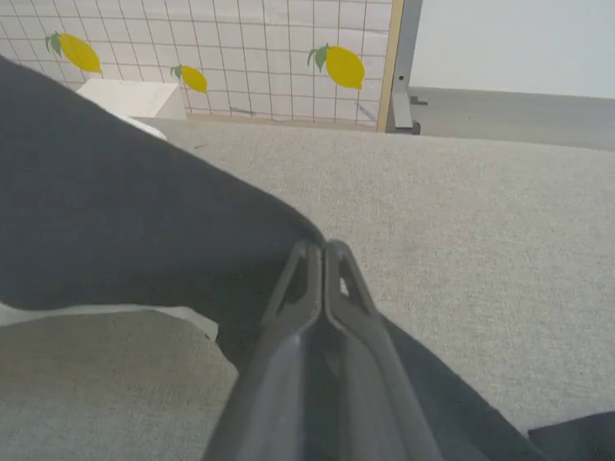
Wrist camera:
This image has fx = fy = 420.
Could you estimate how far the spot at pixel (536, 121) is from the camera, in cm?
Roughly 98.6 cm

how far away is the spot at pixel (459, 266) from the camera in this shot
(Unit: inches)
Roughly 11.3 in

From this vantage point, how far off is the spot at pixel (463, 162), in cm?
Roughly 37.2 cm

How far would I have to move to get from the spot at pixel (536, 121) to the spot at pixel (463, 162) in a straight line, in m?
Roughly 0.767 m

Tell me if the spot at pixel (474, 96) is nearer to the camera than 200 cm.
Yes

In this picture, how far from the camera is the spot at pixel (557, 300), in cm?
Roughly 27.0 cm

